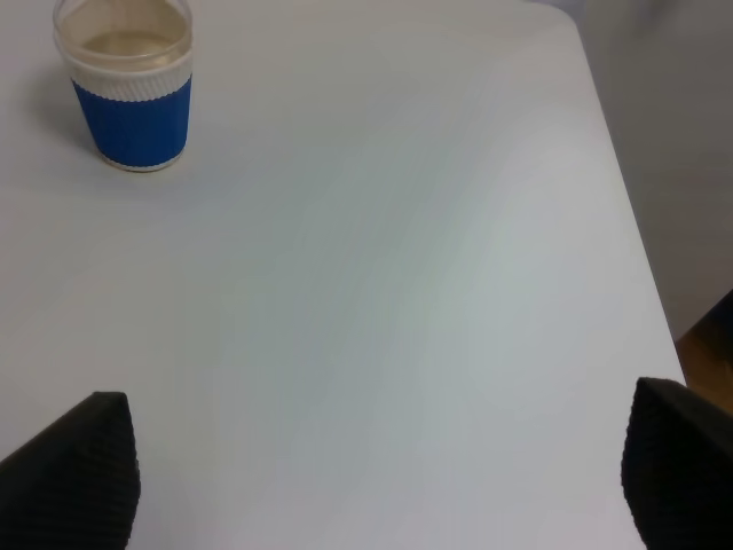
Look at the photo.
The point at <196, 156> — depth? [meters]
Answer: 0.382 meters.
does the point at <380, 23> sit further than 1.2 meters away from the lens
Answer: No.
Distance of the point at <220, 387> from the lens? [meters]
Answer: 0.299 meters.
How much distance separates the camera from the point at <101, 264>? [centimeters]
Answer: 32.7 centimeters.
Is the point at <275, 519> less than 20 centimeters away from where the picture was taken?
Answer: No.
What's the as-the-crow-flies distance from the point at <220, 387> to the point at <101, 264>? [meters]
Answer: 0.085 meters.
